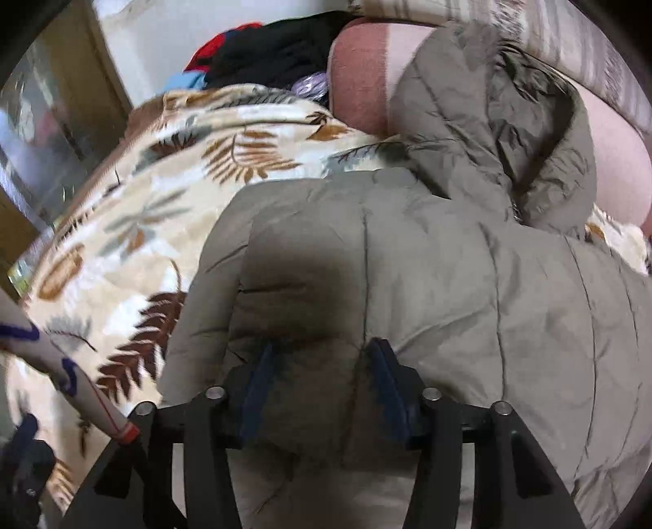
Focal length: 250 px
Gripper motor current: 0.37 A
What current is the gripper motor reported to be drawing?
The gripper motor is reported to be drawing 0.37 A.
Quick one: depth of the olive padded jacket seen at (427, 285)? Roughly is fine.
I'd say 11 cm.
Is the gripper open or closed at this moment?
The gripper is open, with a clear gap between its two jaws.
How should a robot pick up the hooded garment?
It should pinch a fold of the soft fabric gently and lift slowly so the material doesn't snag or tear.
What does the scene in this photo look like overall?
A puffy, quilted grey-brown garment with a hood is spread out in front of a black two-jaw gripper. Beneath and beside it is cream fabric printed with brown and grey leaves. Pink and striped cushion-like items and a small pile of dark and red cloth lie at the back.
